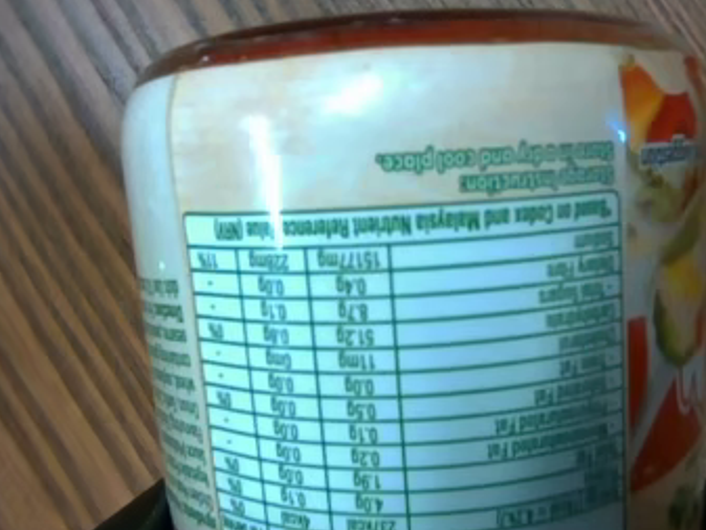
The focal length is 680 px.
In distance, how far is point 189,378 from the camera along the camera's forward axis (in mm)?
65

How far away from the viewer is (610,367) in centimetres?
5.8

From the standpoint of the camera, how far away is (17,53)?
0.481ft

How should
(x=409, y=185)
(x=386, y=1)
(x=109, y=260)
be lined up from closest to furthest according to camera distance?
(x=409, y=185), (x=386, y=1), (x=109, y=260)

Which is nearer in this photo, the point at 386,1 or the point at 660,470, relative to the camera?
the point at 660,470

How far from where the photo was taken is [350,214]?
55 millimetres

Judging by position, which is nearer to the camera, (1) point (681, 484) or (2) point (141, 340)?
(1) point (681, 484)

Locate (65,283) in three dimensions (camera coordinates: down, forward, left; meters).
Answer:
(0.004, 0.153, 0.060)

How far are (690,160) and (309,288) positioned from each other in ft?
0.121

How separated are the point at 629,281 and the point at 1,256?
14.2 centimetres

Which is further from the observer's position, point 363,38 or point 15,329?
point 15,329

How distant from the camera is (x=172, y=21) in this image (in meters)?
0.133

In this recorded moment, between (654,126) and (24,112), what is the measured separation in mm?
133

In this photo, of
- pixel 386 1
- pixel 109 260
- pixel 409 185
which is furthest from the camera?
pixel 109 260

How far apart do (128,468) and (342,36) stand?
12.8 centimetres

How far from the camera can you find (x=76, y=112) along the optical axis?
0.144 m

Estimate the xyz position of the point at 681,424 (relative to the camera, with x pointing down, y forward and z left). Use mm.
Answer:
(16, 63, -32)

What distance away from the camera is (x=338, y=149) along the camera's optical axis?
0.055 m

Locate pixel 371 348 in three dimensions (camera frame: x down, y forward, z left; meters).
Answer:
(0.007, 0.056, -0.002)

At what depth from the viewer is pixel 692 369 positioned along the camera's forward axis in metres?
0.064

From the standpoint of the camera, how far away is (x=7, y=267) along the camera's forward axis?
158 millimetres
